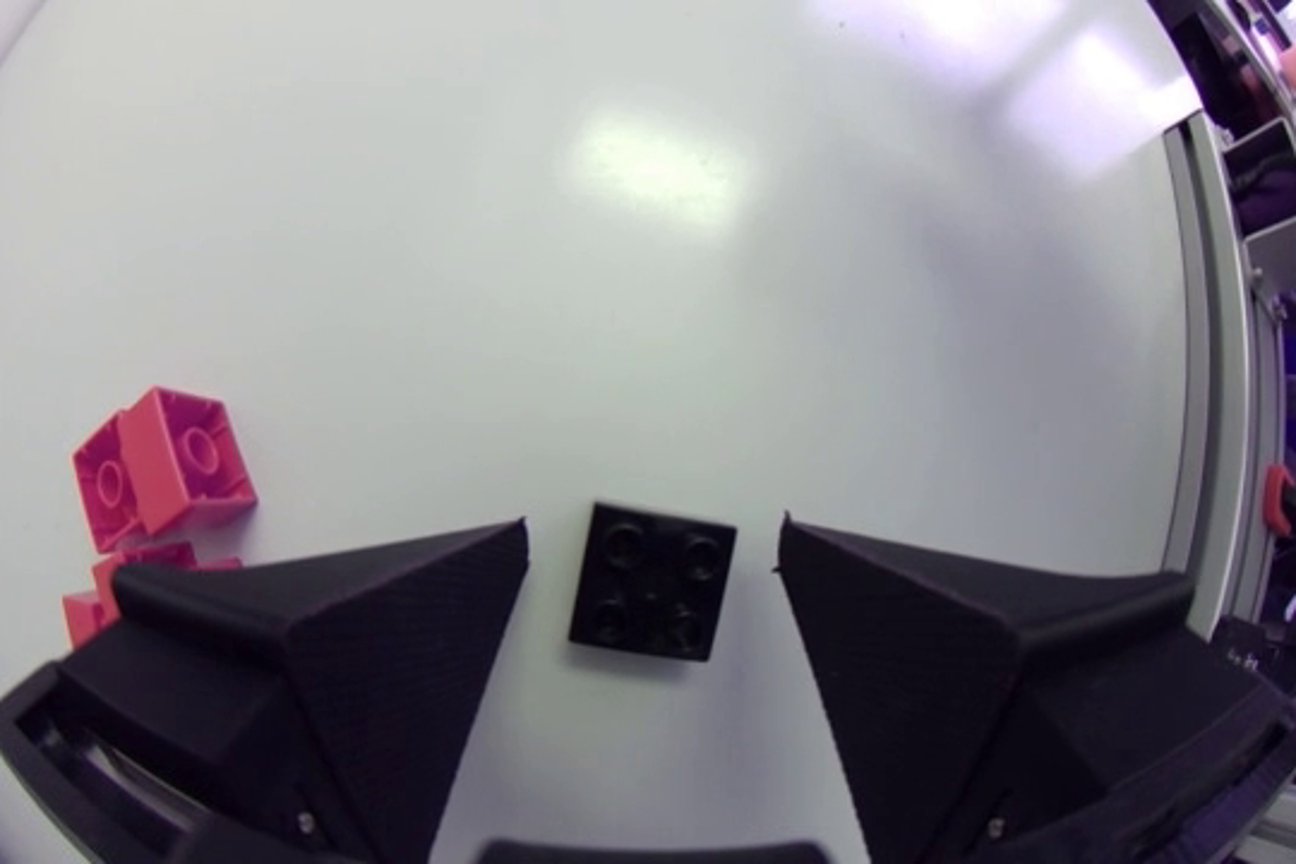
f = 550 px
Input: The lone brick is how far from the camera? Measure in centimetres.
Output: 10.9 centimetres.
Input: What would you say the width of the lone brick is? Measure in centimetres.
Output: 3.0 centimetres.
